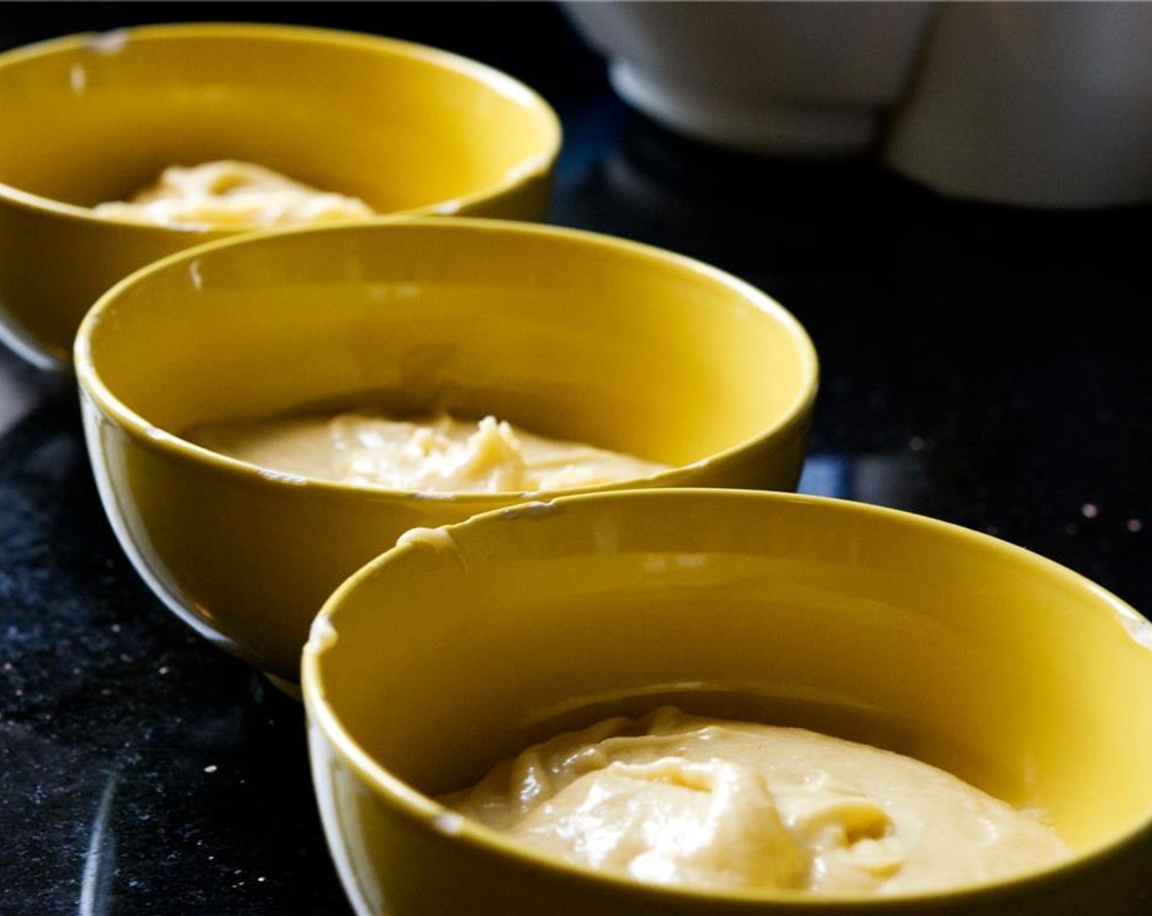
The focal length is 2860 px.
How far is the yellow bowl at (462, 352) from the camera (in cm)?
64.8
